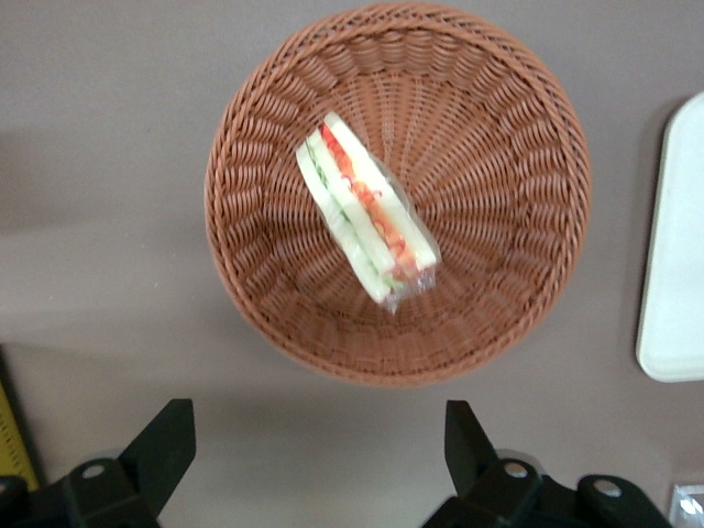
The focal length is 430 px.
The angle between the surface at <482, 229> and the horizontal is 0°.
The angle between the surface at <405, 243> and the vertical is 53°.
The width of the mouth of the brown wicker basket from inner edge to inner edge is 27.2cm.
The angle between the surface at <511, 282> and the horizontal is 60°.
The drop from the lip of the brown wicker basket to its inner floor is 4.4cm.
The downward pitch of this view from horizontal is 73°.
